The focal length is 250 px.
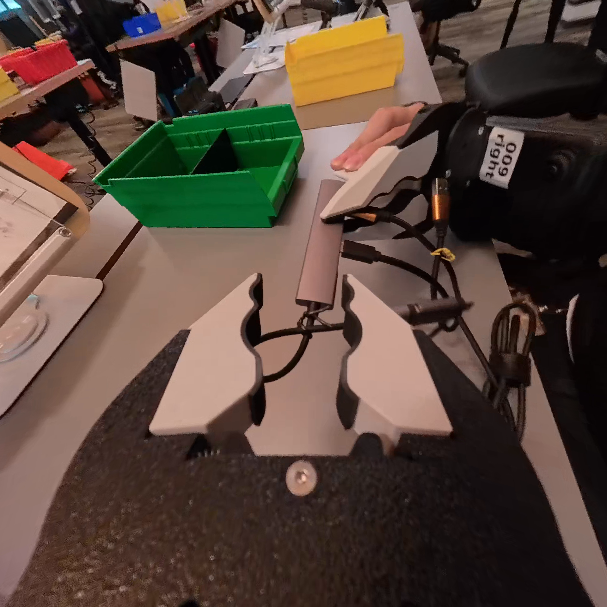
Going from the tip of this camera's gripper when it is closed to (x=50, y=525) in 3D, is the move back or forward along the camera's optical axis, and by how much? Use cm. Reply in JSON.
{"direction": "back", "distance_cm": 10.7}

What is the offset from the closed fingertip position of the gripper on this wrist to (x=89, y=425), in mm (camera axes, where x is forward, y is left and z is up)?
(130, 237, -149)

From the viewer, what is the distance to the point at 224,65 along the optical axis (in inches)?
128.39

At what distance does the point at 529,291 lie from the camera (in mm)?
324

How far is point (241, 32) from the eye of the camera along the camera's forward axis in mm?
3044

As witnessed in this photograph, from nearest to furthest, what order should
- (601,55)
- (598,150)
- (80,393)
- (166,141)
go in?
(598,150) < (80,393) < (166,141) < (601,55)

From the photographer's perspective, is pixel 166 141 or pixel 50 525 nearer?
pixel 50 525

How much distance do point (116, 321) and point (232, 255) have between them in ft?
0.62

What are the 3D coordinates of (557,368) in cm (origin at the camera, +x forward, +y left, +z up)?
(27.3, -27.3, -7.0)

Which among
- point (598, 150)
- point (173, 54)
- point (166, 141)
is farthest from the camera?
point (173, 54)

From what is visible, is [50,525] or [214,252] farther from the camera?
[214,252]

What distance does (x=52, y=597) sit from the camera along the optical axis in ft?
0.12

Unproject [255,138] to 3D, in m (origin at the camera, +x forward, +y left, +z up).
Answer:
(0.491, 0.092, 0.319)

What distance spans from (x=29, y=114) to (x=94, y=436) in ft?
7.21

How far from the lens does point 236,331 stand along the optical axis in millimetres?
93

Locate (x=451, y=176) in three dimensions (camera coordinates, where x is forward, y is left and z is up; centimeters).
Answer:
(20.4, -11.9, 10.2)

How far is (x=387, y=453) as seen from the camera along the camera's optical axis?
6.7 cm

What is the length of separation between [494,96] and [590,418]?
1217 millimetres

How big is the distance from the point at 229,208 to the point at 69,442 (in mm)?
351

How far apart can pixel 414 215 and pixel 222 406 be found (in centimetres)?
20.2

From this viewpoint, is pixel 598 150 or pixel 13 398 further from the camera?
pixel 13 398

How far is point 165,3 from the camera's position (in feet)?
8.12

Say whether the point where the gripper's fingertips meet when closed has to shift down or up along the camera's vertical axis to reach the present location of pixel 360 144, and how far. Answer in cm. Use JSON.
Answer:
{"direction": "up", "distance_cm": 10.9}

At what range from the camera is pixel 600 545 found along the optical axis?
0.21 m

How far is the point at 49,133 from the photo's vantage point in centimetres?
344.0

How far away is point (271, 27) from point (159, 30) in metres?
2.46

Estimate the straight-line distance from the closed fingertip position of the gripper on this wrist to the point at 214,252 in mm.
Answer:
306
